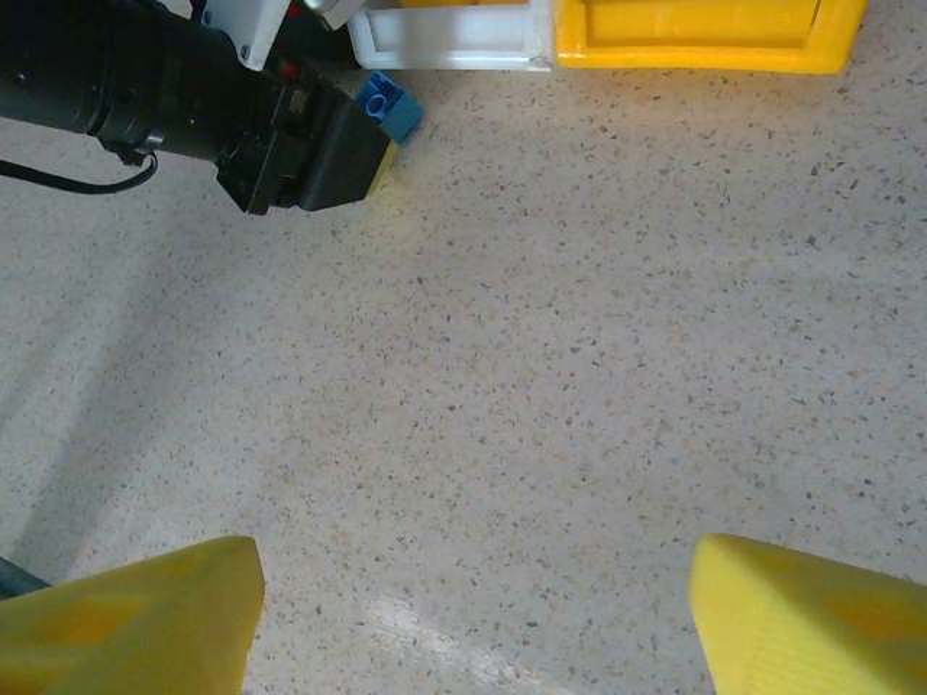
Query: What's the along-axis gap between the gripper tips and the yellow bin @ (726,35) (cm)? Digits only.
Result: 19.8
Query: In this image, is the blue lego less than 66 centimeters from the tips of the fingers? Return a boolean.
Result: true
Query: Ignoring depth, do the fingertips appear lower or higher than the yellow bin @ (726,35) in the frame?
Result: lower
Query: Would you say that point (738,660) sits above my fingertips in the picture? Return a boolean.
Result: false
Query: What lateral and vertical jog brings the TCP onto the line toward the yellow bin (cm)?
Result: right 10.5 / up 8.7
